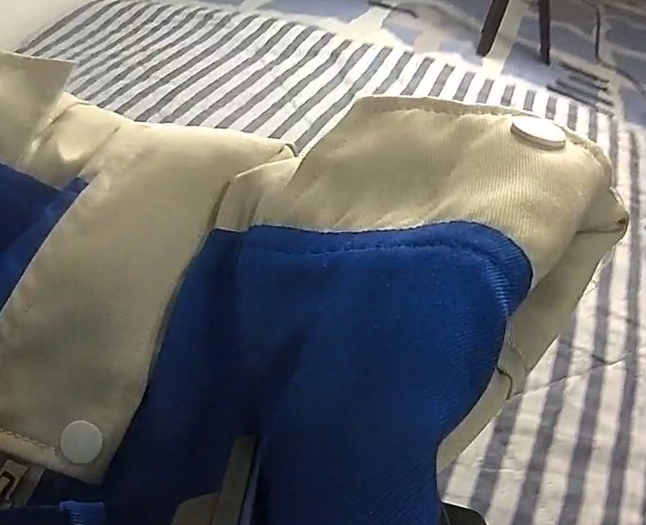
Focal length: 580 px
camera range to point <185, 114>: 42.1 centimeters
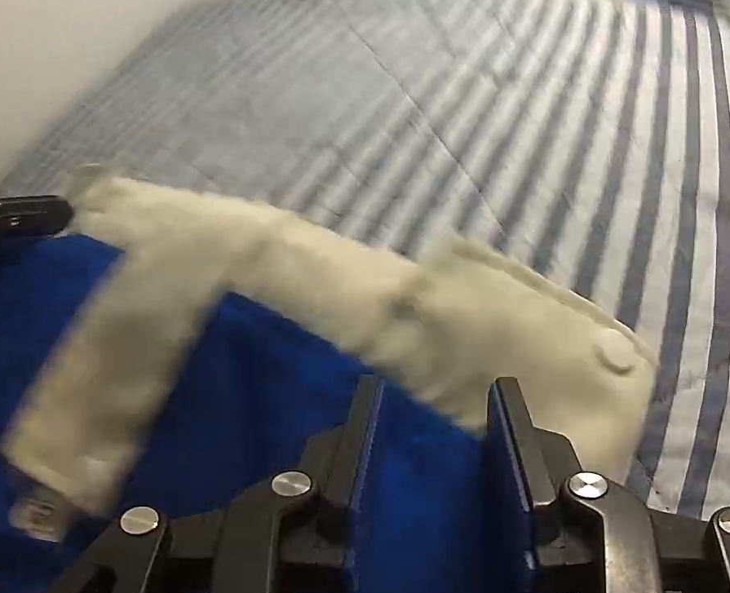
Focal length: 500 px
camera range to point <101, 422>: 14.8 centimeters
